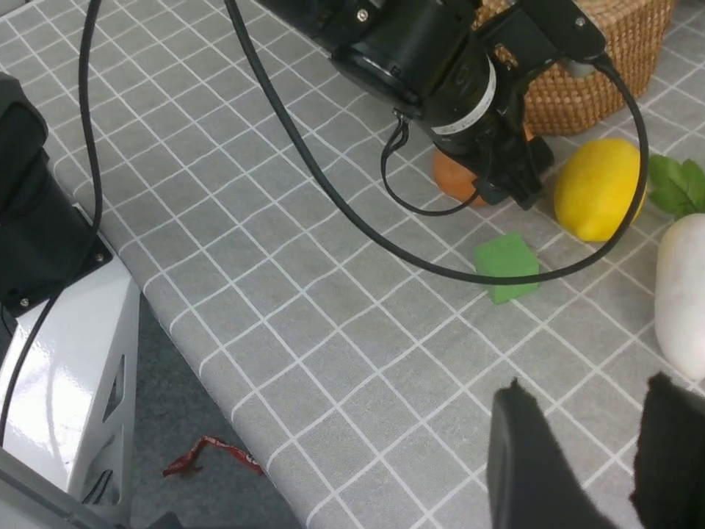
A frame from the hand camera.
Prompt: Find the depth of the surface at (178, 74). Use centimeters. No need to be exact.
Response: 72

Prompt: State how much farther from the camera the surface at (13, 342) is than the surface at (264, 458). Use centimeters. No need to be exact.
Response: 10

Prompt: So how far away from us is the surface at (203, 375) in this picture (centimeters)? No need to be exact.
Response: 51

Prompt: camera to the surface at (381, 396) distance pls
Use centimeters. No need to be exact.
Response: 48

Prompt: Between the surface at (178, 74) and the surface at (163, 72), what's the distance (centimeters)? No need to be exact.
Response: 2

